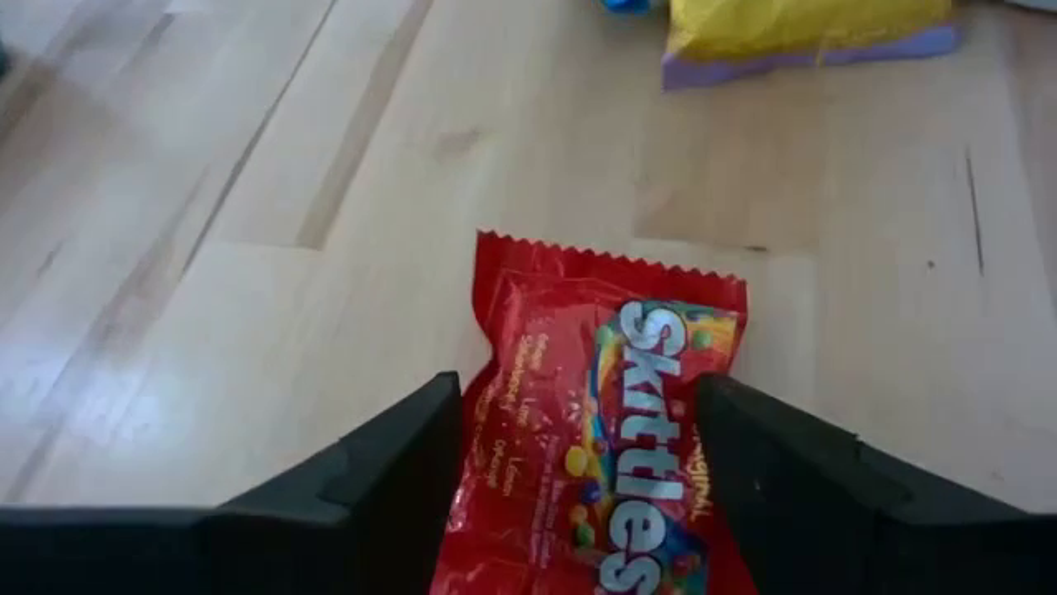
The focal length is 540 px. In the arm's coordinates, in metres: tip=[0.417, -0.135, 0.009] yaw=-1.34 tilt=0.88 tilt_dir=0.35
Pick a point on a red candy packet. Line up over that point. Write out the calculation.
Red candy packet: pixel (585, 518)
Where the gripper would land: (582, 395)
Error right in the image ~ 0.000 m
Error up in the image ~ -0.024 m
Image right, in the arm's axes = (cos(yaw), sin(yaw)) = (cos(-1.34), sin(-1.34)) = (0.229, -0.973)
Image up, in the arm's axes = (-sin(yaw), cos(yaw)) = (0.973, 0.229)
Move = error right * image right + error up * image up = 0.000 * (0.229, -0.973) + (-0.024) * (0.973, 0.229) = (-0.023, -0.005) m
New position = tip + move = (0.417, -0.135) + (-0.023, -0.005) = (0.394, -0.140) m
Distance to move = sqrt((-0.023)**2 + (-0.005)**2) = 0.024 m
Lined up to begin with (within 0.02 m)? 0.024 >= 0.02, so no
